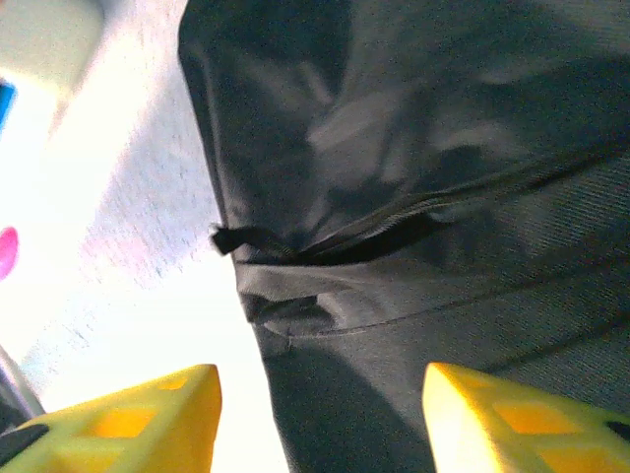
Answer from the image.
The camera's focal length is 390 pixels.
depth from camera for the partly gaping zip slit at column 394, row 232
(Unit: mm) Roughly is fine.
153 mm.
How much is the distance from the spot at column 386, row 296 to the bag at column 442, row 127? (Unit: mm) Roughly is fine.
78 mm.
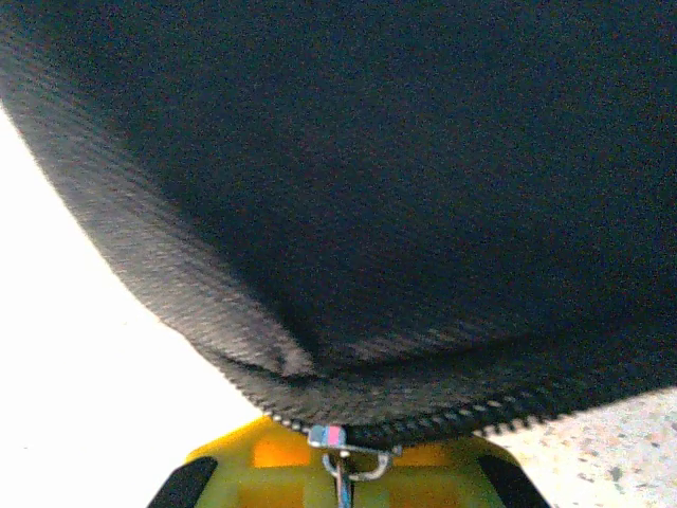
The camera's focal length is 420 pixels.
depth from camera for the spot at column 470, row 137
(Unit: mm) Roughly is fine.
100 mm.
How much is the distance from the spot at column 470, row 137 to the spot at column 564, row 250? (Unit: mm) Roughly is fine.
34 mm.
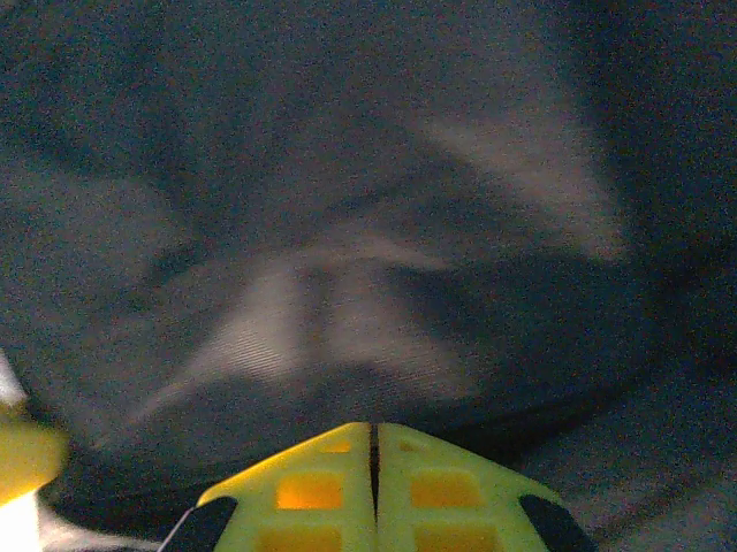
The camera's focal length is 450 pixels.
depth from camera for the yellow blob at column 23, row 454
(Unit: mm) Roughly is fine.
139 mm.
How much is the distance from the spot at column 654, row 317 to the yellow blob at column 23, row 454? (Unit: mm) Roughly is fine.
180 mm.
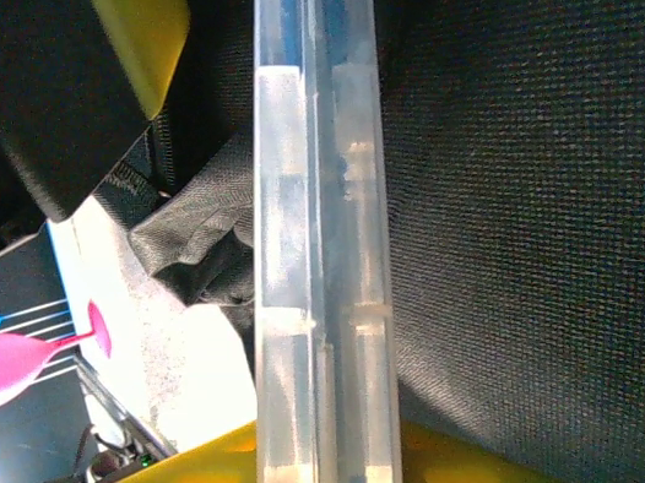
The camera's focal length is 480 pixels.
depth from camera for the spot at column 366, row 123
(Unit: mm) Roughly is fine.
67 mm.
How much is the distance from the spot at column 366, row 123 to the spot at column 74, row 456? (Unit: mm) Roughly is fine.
892 mm.
